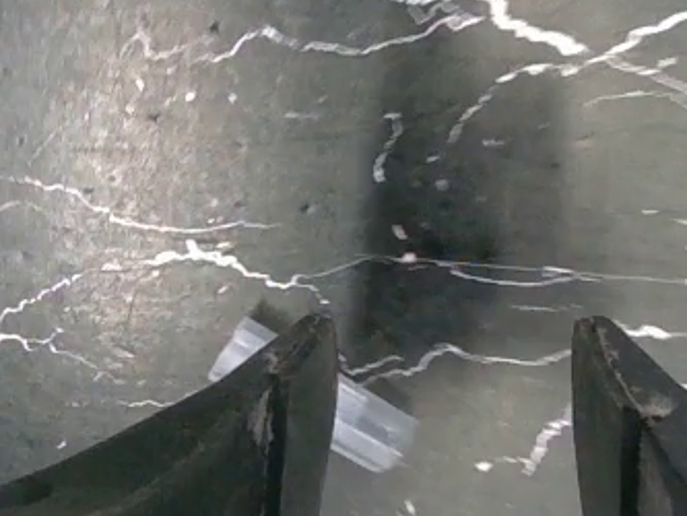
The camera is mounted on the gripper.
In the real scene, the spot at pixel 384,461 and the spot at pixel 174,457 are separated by 104 millimeters, point to point.
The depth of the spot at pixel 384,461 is 188 millimeters.
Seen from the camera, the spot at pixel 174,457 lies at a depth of 89 millimeters.
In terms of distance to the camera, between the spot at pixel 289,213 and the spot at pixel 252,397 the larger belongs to the spot at pixel 289,213.
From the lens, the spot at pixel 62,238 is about 180 millimeters away.
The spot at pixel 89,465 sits 89 millimeters from the camera.
